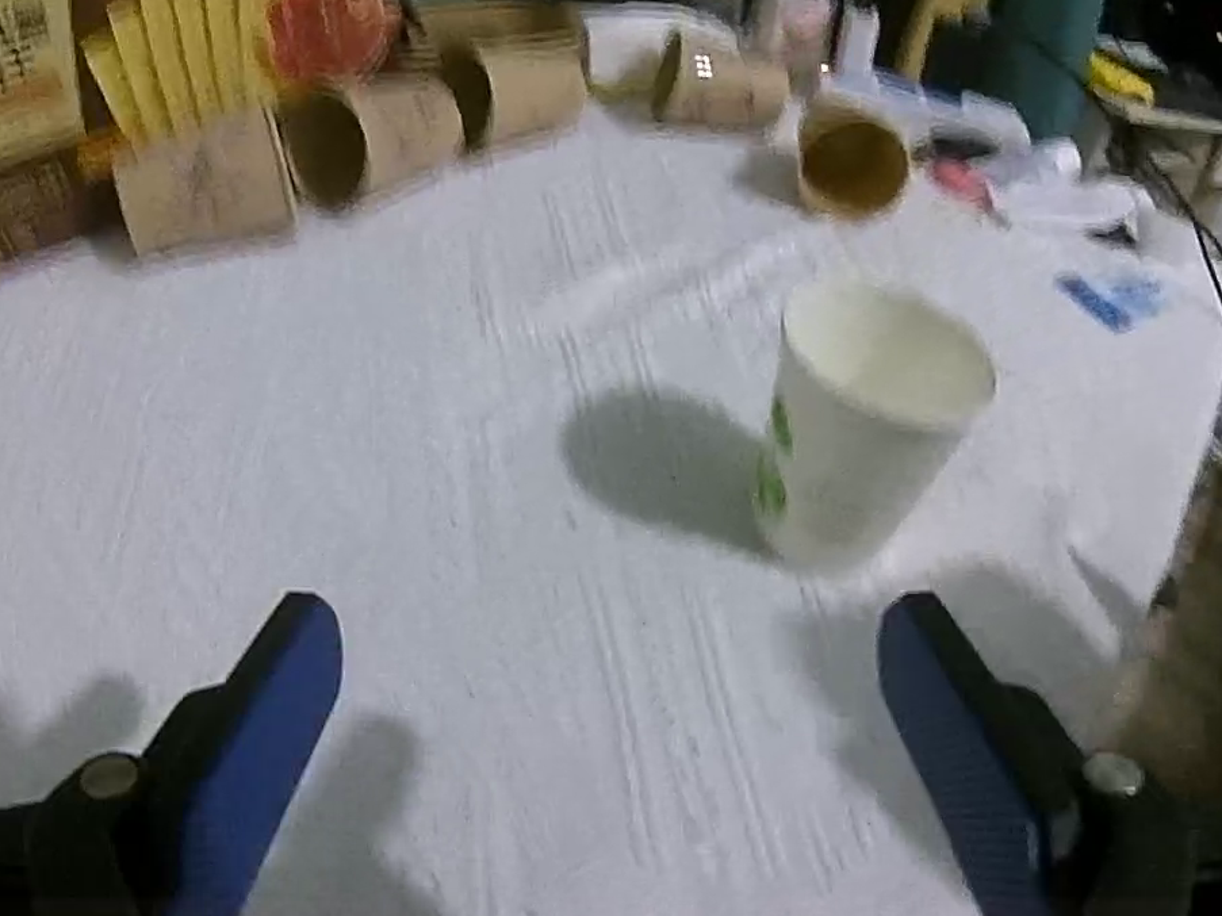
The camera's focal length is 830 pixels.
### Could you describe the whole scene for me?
A two-fingered gripper with blue pads reaches over a table covered in white, where a pale cup with green marks stands to the right. Brown cylinders, yellow strips, a red item and other clutter line the far edge. The image is somewhat blurry, and much of the middle and left of the table is empty.

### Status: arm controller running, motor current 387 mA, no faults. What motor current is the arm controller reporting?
387 mA

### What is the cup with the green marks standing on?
It is standing on a white covered surface.

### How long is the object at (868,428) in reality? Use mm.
96

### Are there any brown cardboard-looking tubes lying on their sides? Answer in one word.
Yes

